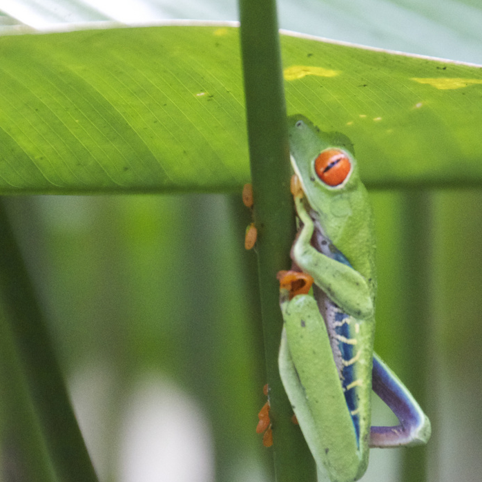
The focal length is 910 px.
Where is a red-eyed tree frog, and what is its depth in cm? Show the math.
Location: (335, 313)
Edges: (305, 119), (353, 481)
Apparent size = √((353 - 305)² + (481 - 119)²) = 365 px
True size ≈ 5.2 cm
Depth = focal length × true size / apparent size = 910 × 5.2 / 365 = 13.0 cm
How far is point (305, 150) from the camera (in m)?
0.13
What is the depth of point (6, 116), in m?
0.11
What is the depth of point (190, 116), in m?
0.11
